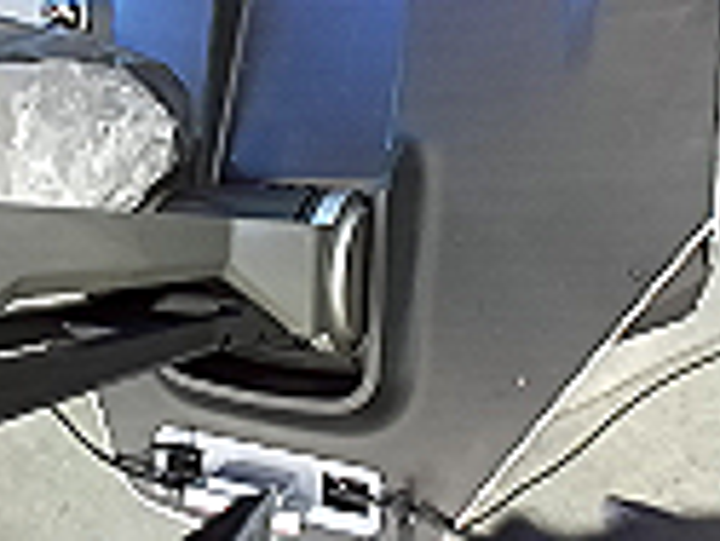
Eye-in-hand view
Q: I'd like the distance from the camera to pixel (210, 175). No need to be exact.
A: 47 cm.
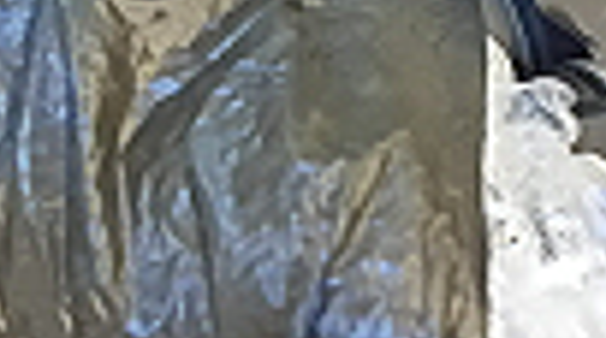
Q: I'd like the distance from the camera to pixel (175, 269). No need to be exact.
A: 13 cm.
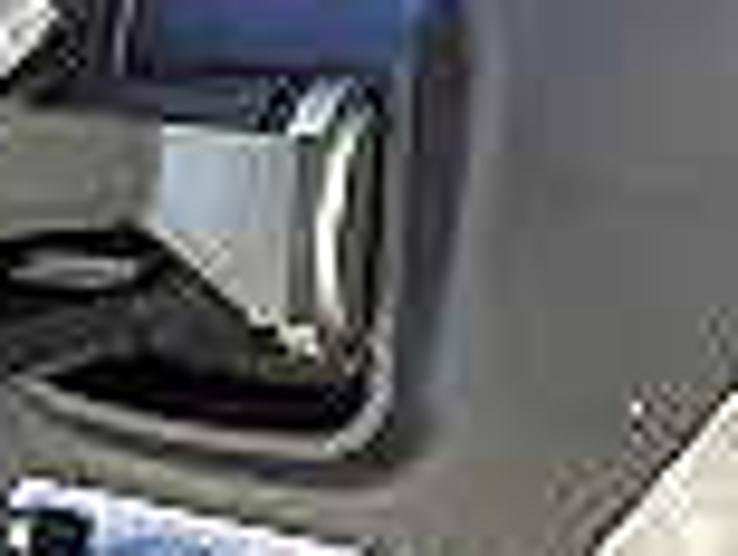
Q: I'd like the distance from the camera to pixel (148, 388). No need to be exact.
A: 43 cm.
